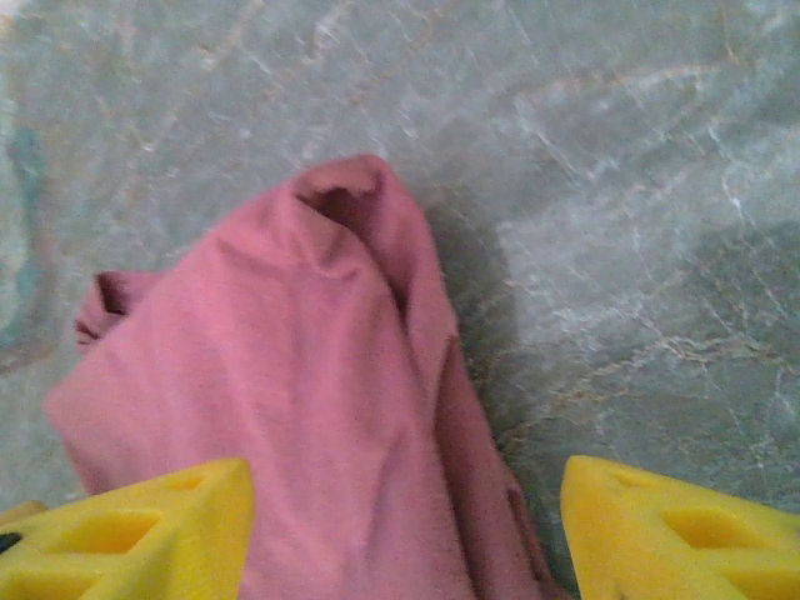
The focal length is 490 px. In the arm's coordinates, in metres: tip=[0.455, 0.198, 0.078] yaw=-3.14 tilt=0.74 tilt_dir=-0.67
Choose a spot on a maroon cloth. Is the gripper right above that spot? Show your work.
Maroon cloth: at (356, 386)
Where the gripper would land: (520, 416)
Error right in the image ≈ -0.032 m
Error up in the image ≈ 0.011 m
Image right, in the arm's axes = (cos(yaw), sin(yaw)) = (cos(-3.14), sin(-3.14)) = (-1.000, -0.002)
Image up, in the arm's axes = (-sin(yaw), cos(yaw)) = (0.002, -1.000)
Move = error right × image right + error up × image up = -0.032 × (-1.000, -0.002) + 0.011 × (0.002, -1.000) = (0.032, -0.011) m
Target = tip + move = (0.455, 0.198) + (0.032, -0.011) = (0.487, 0.187) m
Distance to move = √(0.032² + (-0.011)²) = 0.034 m
Lined up (within 0.02 m)? 0.034 ≥ 0.02, so no
